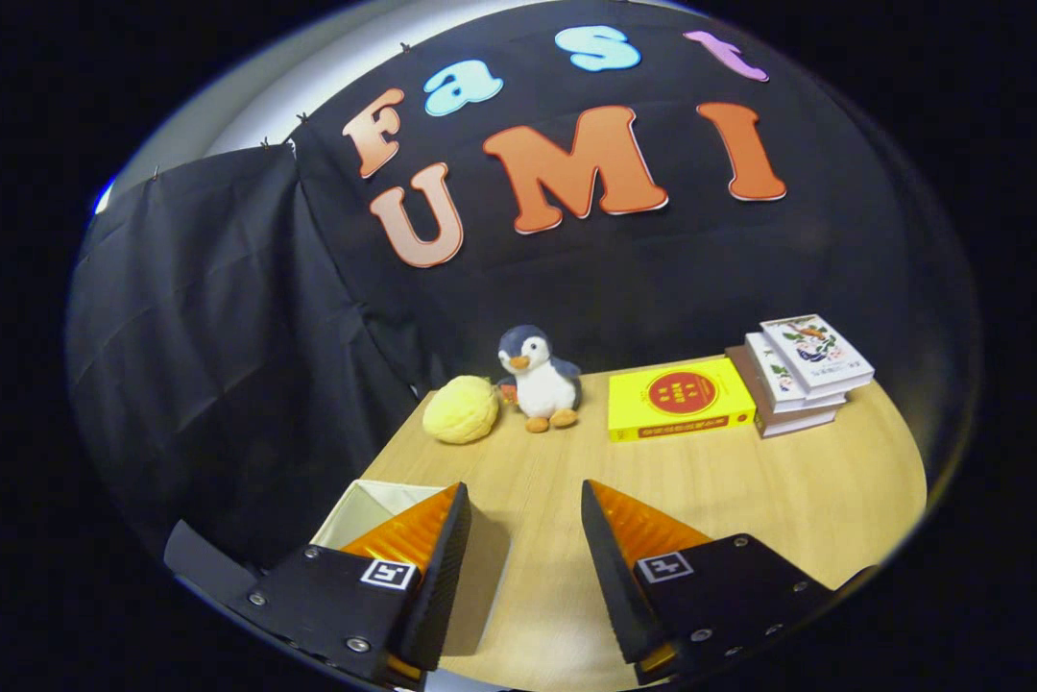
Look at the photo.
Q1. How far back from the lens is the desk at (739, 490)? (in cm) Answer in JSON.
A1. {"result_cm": 33.4}

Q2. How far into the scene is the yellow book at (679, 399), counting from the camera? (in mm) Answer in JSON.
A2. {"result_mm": 514}

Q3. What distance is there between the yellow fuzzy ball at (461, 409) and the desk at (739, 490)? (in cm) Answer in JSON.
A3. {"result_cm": 52.5}

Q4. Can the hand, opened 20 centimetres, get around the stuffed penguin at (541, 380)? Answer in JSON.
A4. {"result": true}

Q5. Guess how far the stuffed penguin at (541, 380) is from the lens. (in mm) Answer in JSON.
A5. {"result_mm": 597}

